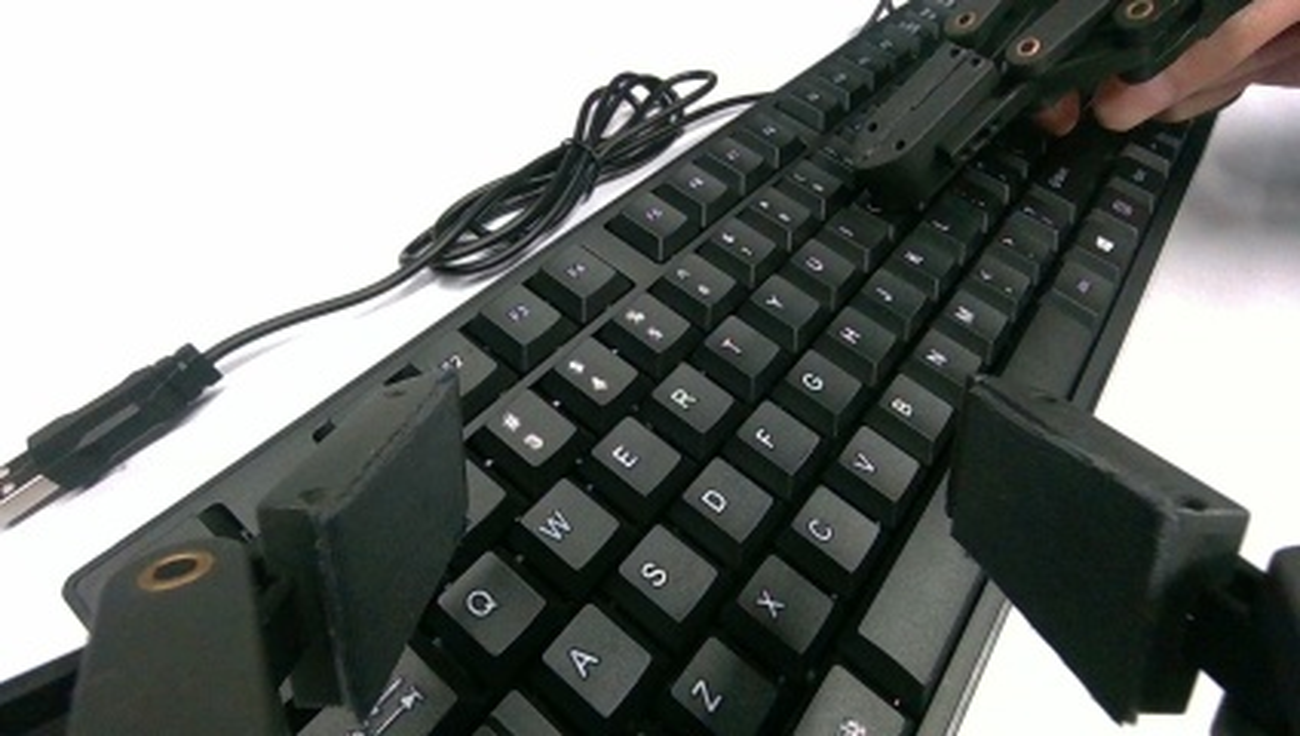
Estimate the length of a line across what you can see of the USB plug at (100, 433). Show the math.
True span ≈ 1.3 cm
Opposite edges: (84, 406), (117, 461)
Span in pixels = √((117 - 84)² + (461 - 406)²) = 64 px
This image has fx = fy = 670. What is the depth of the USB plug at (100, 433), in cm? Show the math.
Depth = focal length × true span / span in pixels = 670 × 1.3 / 64 = 13.6 cm
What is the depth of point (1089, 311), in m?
0.177
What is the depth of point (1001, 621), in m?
0.127
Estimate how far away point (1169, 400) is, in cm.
18.5
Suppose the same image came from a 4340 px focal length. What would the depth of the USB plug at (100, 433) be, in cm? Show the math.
Depth = focal length × true span / span in pixels = 4340 × 1.3 / 64 = 88.2 cm
